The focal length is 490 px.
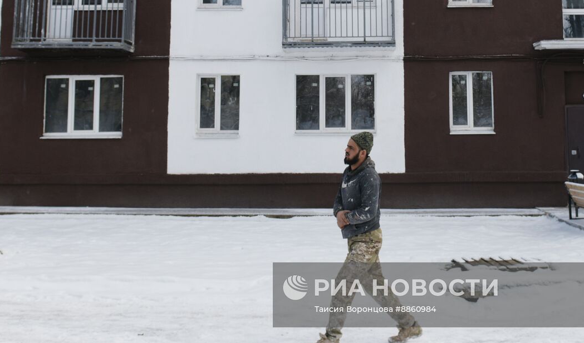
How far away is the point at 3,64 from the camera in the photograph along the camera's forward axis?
41.8 ft

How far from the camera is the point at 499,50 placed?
12.6 metres

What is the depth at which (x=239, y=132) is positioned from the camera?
12.6 metres

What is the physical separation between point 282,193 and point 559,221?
244 inches

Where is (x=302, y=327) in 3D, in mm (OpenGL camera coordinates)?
(91, -1477, -4678)

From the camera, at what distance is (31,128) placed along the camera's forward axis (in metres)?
12.6

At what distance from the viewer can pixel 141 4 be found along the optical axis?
12.7 meters

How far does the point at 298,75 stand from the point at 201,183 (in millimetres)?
3780

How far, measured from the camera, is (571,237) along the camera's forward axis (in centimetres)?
883

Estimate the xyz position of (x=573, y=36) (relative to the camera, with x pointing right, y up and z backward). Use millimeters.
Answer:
(7262, 3491, -12856)

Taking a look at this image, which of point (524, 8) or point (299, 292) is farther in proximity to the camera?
point (524, 8)

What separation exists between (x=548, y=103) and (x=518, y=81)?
3.07 feet

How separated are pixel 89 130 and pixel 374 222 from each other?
1074 cm

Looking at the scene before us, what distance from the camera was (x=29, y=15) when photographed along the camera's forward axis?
40.2 feet

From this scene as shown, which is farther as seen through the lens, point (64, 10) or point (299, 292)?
point (64, 10)

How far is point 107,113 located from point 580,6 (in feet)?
41.6

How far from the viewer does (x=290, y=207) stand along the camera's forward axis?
1261cm

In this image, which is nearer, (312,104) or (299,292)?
(299,292)

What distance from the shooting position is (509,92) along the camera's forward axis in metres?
12.6

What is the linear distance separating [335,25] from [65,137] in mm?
7607

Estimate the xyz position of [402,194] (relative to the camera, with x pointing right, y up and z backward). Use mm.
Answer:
(2813, -576, -12605)
